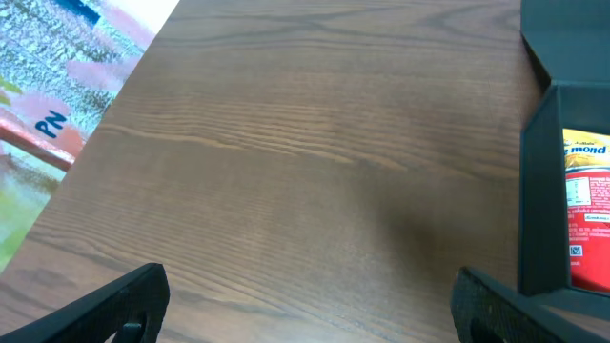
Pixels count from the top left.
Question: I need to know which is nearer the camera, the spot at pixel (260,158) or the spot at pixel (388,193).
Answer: The spot at pixel (388,193).

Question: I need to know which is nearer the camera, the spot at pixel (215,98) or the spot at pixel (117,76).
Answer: The spot at pixel (215,98).

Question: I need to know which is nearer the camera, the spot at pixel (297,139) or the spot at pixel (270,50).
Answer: The spot at pixel (297,139).

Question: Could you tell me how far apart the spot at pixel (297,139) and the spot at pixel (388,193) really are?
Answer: Around 14.0 centimeters.

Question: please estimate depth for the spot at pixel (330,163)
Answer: Around 38.4 centimeters.

